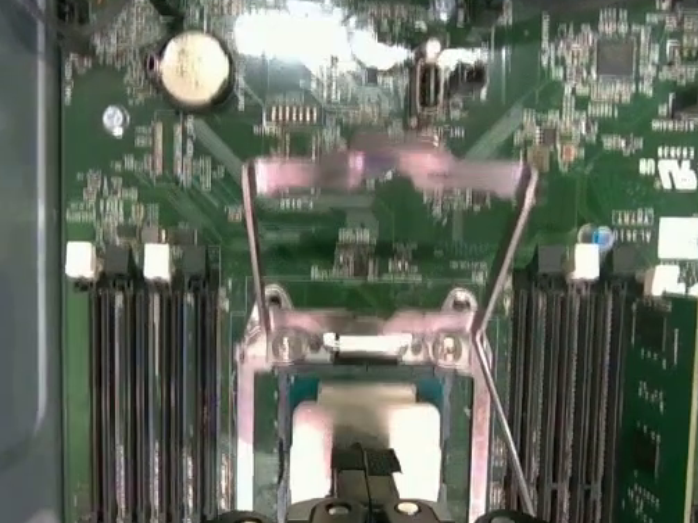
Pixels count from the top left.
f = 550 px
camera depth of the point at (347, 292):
16.4 centimeters
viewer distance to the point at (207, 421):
16.2 centimeters
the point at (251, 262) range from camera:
16.2 centimeters
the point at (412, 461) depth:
15.6 centimeters
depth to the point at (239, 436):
16.3 centimeters
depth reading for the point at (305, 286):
16.3 centimeters
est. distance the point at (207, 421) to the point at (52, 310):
5.6 centimeters
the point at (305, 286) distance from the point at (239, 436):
4.9 centimeters
